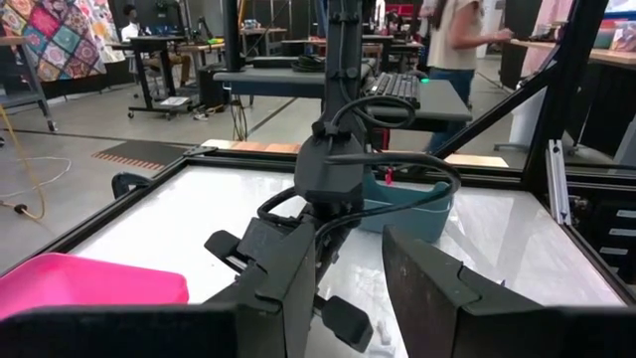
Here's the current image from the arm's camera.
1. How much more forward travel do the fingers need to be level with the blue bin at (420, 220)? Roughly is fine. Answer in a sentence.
For the fingertips to be even with the blue bin at (420, 220), the arm must advance 12 in.
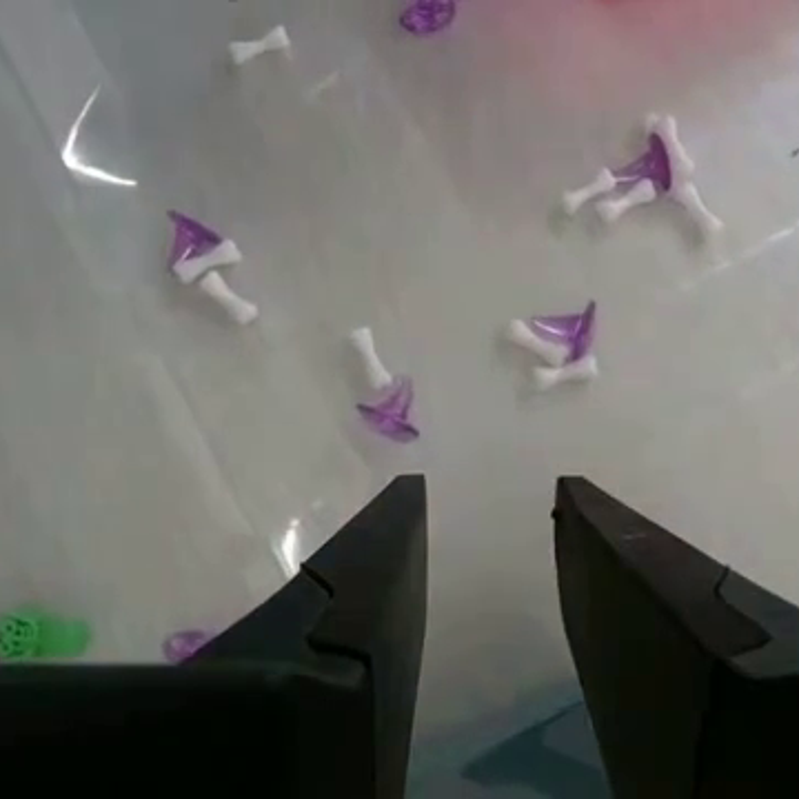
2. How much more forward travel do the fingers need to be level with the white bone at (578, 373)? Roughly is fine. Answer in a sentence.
For the fingertips to be even with the white bone at (578, 373), the arm must advance 6 in.
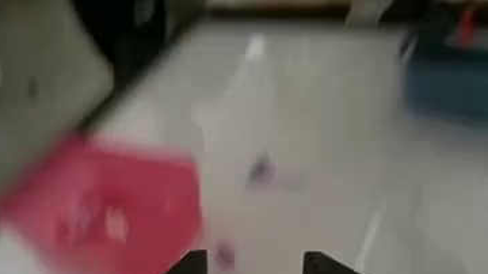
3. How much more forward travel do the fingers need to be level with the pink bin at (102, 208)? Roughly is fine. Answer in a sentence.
For the fingertips to be even with the pink bin at (102, 208), the arm must advance 14 in.
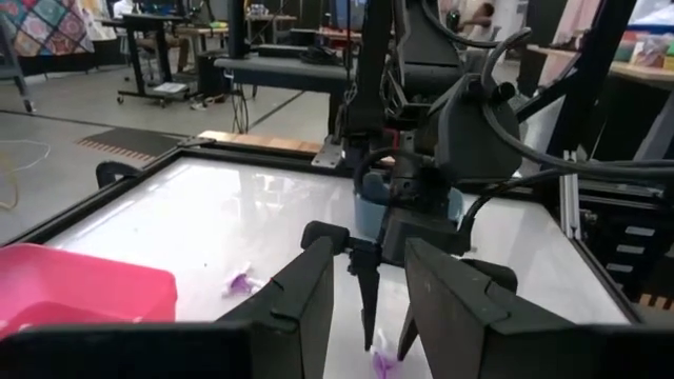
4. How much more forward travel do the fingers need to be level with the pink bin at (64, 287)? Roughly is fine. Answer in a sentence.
For the fingertips to be even with the pink bin at (64, 287), the arm must advance 7 in.
